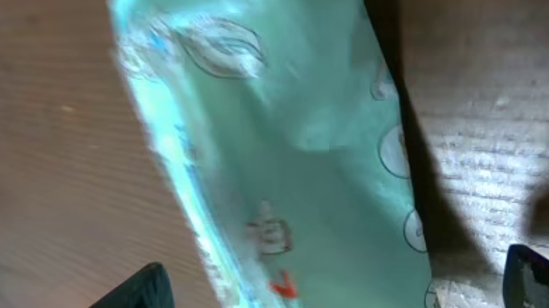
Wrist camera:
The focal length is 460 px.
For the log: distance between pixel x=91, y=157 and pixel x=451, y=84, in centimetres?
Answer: 15.4 cm
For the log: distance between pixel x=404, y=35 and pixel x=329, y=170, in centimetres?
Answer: 3.2 cm
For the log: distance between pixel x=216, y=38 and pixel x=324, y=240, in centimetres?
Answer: 4.7 cm
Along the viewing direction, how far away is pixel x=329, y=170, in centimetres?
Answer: 9.4 cm
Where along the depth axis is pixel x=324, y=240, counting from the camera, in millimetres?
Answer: 97 mm
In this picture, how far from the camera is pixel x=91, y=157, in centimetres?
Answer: 19.6 cm
